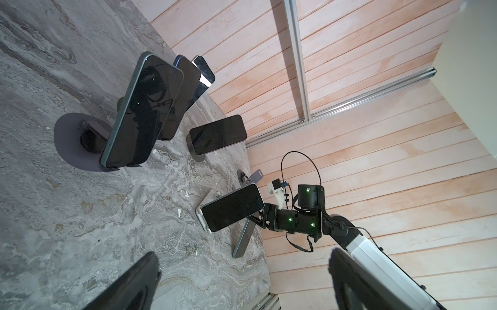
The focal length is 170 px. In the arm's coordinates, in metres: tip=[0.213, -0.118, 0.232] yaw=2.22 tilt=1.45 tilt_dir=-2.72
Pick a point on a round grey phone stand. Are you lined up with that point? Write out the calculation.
Round grey phone stand: pixel (197, 158)
Spot straight below the gripper: (28, 309)
Error right in the image ≈ 0.147 m
Error up in the image ≈ 0.344 m
Image right, in the arm's axes = (cos(yaw), sin(yaw)) = (cos(2.22), sin(2.22)) = (-0.605, 0.797)
Image up, in the arm's axes = (-sin(yaw), cos(yaw)) = (-0.797, -0.605)
Move = error right × image right + error up × image up = 0.147 × (-0.605, 0.797) + 0.344 × (-0.797, -0.605) = (-0.363, -0.091) m
Goal = tip + move = (0.213, -0.118) + (-0.363, -0.091) = (-0.150, -0.209) m
Distance to move = √((-0.363)² + (-0.091)²) = 0.374 m
Lined up (within 0.02 m)? 0.374 ≥ 0.02, so no
